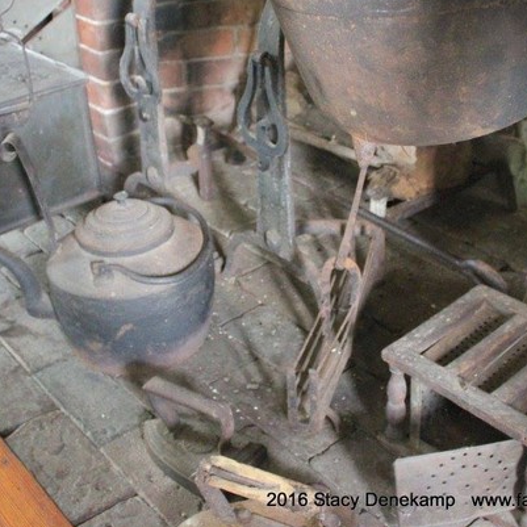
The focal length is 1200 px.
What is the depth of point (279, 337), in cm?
158.8
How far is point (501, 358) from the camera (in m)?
1.325
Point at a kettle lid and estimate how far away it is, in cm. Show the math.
Position in the image: (125, 228)
Edge pixels: (74, 234), (172, 221)
Span in pixels = sqrt((172 - 74)^2 + (234 - 221)^2) = 99 px
Real span: about 12.3 cm
Distance = focal length * real span / span in pixels = 1200 * 12.3 / 99 = 149.1 cm
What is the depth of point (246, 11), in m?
2.002
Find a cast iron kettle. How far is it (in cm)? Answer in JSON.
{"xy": [126, 283], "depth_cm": 148.0}
